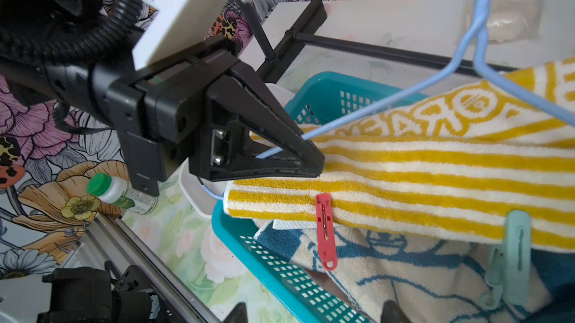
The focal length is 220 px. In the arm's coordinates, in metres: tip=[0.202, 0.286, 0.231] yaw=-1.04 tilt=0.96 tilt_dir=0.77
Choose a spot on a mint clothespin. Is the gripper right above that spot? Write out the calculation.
Mint clothespin: pixel (507, 276)
Going straight down, the gripper lands at: (361, 306)
Offset right in the image: about 0.110 m
Offset up in the image: about 0.020 m
Image right, in the arm's axes = (cos(yaw), sin(yaw)) = (cos(-1.04), sin(-1.04)) = (0.506, -0.862)
Image up, in the arm's axes = (-sin(yaw), cos(yaw)) = (0.862, 0.506)
Move = offset right * image right + offset up * image up = 0.110 * (0.506, -0.862) + 0.020 * (0.862, 0.506) = (0.073, -0.085) m
Goal = tip + move = (0.202, 0.286) + (0.073, -0.085) = (0.275, 0.201) m
Length of the move = sqrt(0.073^2 + (-0.085)^2) = 0.112 m
Lined up (within 0.02 m)? 0.112 >= 0.02, so no
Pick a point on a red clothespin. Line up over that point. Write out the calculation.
Red clothespin: pixel (327, 248)
Going straight down, the gripper lands at: (361, 306)
Offset right in the image: about -0.014 m
Offset up in the image: about 0.039 m
Image right, in the arm's axes = (cos(yaw), sin(yaw)) = (cos(-1.04), sin(-1.04)) = (0.506, -0.862)
Image up, in the arm's axes = (-sin(yaw), cos(yaw)) = (0.862, 0.506)
Move = offset right * image right + offset up * image up = -0.014 * (0.506, -0.862) + 0.039 * (0.862, 0.506) = (0.027, 0.032) m
Goal = tip + move = (0.202, 0.286) + (0.027, 0.032) = (0.229, 0.318) m
Length of the move = sqrt(0.027^2 + 0.032^2) = 0.042 m
Lined up already (within 0.02 m)? 0.042 >= 0.02, so no
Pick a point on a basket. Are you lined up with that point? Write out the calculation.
Basket: pixel (334, 94)
Going straight down, the gripper lands at: (361, 306)
Offset right in the image: about -0.020 m
Offset up in the image: about 0.263 m
Image right, in the arm's axes = (cos(yaw), sin(yaw)) = (cos(-1.04), sin(-1.04)) = (0.506, -0.862)
Image up, in the arm's axes = (-sin(yaw), cos(yaw)) = (0.862, 0.506)
Move = offset right * image right + offset up * image up = -0.020 * (0.506, -0.862) + 0.263 * (0.862, 0.506) = (0.217, 0.150) m
Goal = tip + move = (0.202, 0.286) + (0.217, 0.150) = (0.419, 0.436) m
Length of the move = sqrt(0.217^2 + 0.150^2) = 0.264 m
Lined up (within 0.02 m)? 0.264 >= 0.02, so no
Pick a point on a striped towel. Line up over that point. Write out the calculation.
Striped towel: pixel (433, 166)
Going straight down, the gripper lands at: (361, 306)
Offset right in the image: about 0.073 m
Offset up in the image: about 0.092 m
Image right, in the arm's axes = (cos(yaw), sin(yaw)) = (cos(-1.04), sin(-1.04)) = (0.506, -0.862)
Image up, in the arm's axes = (-sin(yaw), cos(yaw)) = (0.862, 0.506)
Move = offset right * image right + offset up * image up = 0.073 * (0.506, -0.862) + 0.092 * (0.862, 0.506) = (0.116, -0.016) m
Goal = tip + move = (0.202, 0.286) + (0.116, -0.016) = (0.318, 0.270) m
Length of the move = sqrt(0.116^2 + (-0.016)^2) = 0.117 m
Lined up already (within 0.02 m)? 0.117 >= 0.02, so no
